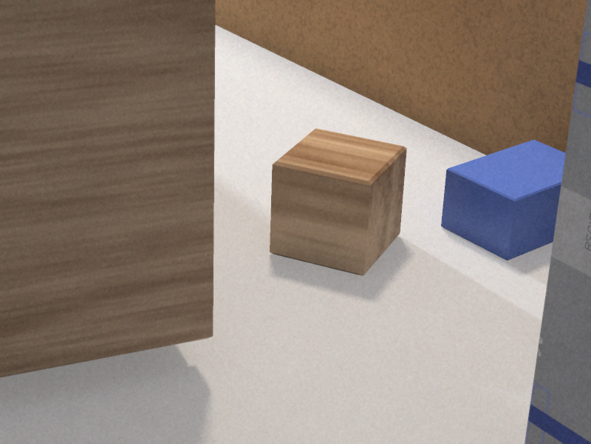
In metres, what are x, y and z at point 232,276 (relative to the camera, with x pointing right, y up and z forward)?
(-0.019, -0.016, 0.372)

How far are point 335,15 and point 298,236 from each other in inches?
6.30

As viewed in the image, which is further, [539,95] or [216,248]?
[539,95]

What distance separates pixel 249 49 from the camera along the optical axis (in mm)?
555

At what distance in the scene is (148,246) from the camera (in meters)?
0.30

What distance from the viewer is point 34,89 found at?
10.75 inches

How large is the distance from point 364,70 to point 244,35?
0.08m

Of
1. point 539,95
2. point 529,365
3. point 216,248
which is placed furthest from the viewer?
point 539,95

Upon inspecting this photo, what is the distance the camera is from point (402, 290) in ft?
1.21

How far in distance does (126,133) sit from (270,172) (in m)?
0.16

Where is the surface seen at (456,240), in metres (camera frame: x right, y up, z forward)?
(0.050, -0.006, 0.398)

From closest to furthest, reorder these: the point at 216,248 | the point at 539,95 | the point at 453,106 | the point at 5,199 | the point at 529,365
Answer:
1. the point at 5,199
2. the point at 529,365
3. the point at 216,248
4. the point at 539,95
5. the point at 453,106

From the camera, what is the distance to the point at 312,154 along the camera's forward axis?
0.38m

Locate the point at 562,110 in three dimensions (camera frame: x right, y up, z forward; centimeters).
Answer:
(8.9, 3.7, 42.4)

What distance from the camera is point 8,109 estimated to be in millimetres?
273

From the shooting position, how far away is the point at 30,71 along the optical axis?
271 millimetres

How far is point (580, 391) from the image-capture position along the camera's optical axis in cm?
26.4

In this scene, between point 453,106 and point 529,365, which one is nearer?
point 529,365

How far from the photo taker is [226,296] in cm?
36.1

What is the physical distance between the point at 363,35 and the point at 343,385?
0.21 metres

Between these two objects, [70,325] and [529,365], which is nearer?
[70,325]

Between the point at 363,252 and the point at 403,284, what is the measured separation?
0.01 metres

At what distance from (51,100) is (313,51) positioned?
0.867 ft
